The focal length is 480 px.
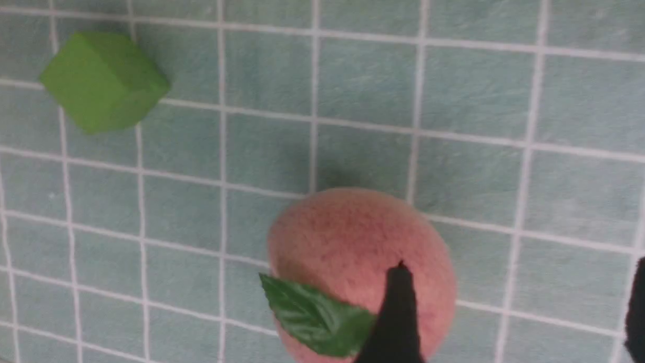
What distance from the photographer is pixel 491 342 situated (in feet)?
0.733

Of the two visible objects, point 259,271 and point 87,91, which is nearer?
point 87,91

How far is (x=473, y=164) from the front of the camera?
211mm

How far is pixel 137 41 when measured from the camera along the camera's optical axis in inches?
9.64

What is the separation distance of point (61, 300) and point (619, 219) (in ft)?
0.995

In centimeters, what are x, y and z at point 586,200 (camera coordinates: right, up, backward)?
(11.2, -0.8, -20.1)

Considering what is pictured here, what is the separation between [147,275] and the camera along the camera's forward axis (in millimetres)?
272

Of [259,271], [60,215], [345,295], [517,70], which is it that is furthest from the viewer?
[60,215]

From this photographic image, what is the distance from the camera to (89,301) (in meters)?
0.287

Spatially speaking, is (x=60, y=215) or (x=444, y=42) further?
(x=60, y=215)

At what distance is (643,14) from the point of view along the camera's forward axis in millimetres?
184

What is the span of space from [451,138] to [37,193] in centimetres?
23.4

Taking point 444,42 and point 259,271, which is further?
point 259,271

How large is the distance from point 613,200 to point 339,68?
0.430 feet

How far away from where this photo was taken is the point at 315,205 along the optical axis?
192 millimetres

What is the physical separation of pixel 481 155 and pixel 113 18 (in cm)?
19.3

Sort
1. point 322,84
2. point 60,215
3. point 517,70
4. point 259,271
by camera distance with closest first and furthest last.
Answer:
point 517,70 < point 322,84 < point 259,271 < point 60,215

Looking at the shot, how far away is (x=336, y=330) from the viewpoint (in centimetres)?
17.6

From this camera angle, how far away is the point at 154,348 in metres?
0.281

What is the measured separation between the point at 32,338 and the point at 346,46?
26.8 cm

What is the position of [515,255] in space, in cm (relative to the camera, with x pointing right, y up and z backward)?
(8.7, -3.4, -21.3)

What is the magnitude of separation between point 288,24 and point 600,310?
19.0cm

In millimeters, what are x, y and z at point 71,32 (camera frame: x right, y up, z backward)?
(-130, 77, -254)
